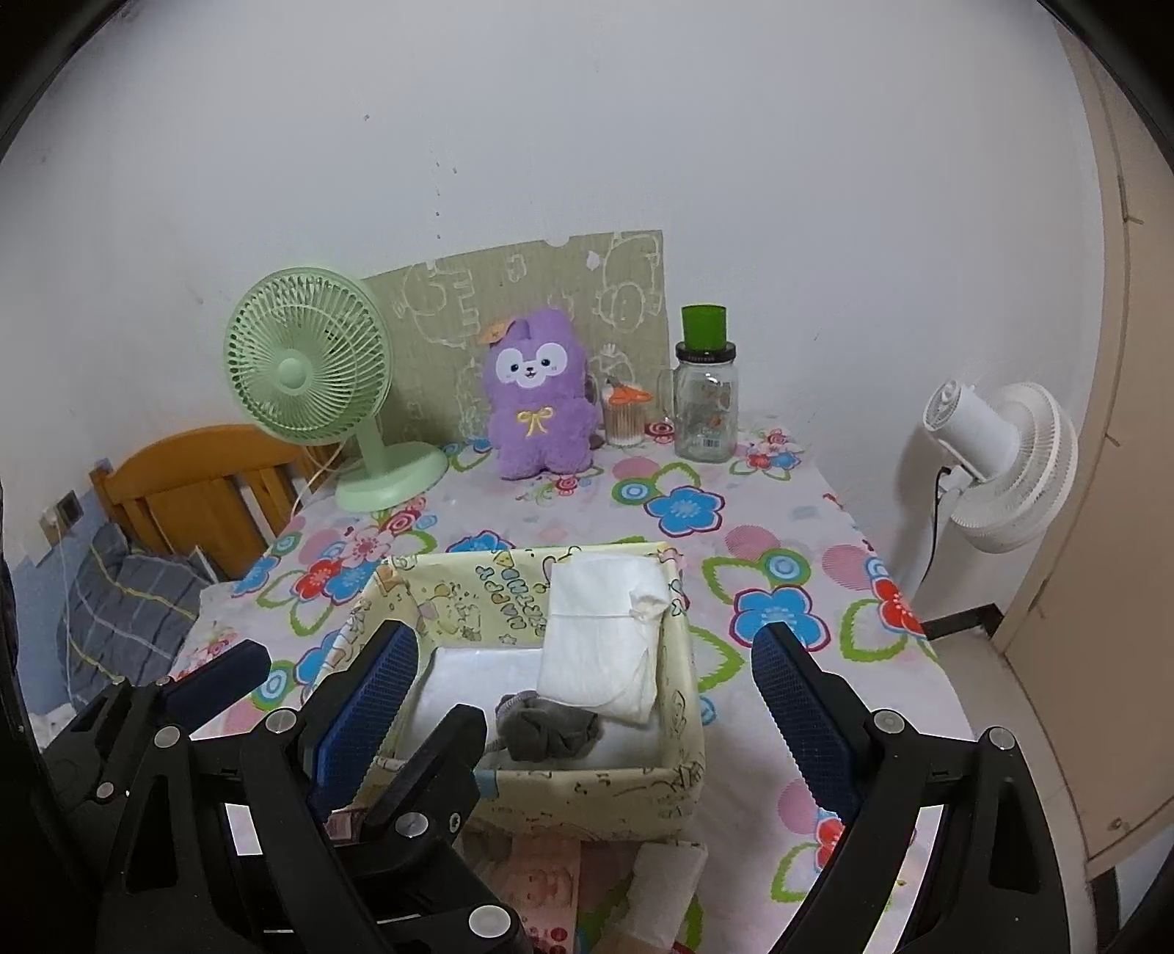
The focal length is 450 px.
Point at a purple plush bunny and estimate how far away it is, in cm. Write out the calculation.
Position in the image: (541, 393)
Edge pixels: (489, 398), (586, 389)
Apparent size = √((586 - 489)² + (398 - 389)²) = 97 px
True size ≈ 12.6 cm
Distance from the camera = focal length · true size / apparent size = 450 · 12.6 / 97 = 58.5 cm
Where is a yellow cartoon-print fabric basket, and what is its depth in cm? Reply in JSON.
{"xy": [588, 800], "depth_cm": 16.0}
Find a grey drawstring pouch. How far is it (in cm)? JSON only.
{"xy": [547, 731], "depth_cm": 22.4}
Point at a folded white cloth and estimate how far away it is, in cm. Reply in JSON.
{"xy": [606, 635], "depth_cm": 23.0}
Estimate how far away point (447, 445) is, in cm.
69.2
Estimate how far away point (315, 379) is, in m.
0.416
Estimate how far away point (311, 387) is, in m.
0.421
